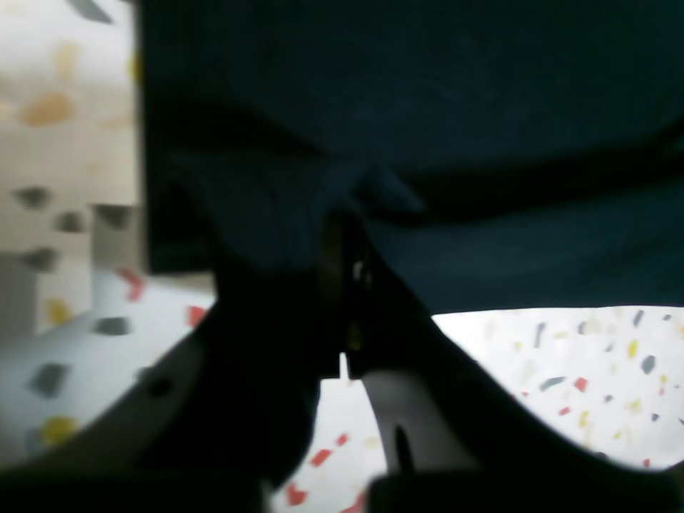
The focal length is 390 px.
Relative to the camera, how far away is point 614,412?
0.26 meters

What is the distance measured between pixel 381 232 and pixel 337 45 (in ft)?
0.23

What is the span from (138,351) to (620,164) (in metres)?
0.24

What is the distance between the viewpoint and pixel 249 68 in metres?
0.12

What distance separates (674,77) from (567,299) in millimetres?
124

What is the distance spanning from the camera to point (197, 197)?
0.394 ft

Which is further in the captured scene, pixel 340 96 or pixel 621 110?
pixel 621 110

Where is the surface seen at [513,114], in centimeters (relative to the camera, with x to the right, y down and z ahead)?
(7.3, -6.1, 17.0)

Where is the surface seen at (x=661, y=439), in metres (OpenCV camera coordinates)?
(0.231, 0.133, 0.287)

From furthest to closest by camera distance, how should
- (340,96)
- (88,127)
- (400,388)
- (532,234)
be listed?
1. (532,234)
2. (340,96)
3. (88,127)
4. (400,388)

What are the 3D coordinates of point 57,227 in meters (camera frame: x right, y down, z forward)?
(-0.086, -0.009, 0.112)

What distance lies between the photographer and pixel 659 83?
0.20m

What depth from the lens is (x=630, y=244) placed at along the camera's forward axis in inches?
8.59

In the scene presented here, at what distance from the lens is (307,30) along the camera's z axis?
126mm

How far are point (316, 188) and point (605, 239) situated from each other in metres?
0.17

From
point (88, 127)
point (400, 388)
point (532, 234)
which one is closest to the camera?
point (400, 388)

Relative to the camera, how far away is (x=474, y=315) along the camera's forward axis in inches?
7.42

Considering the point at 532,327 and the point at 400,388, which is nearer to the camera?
the point at 400,388

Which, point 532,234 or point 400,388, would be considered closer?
point 400,388

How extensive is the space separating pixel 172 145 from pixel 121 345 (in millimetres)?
68

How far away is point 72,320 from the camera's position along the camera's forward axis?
0.387 feet

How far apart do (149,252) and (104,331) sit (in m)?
0.03

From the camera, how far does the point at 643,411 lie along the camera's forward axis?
0.27 m
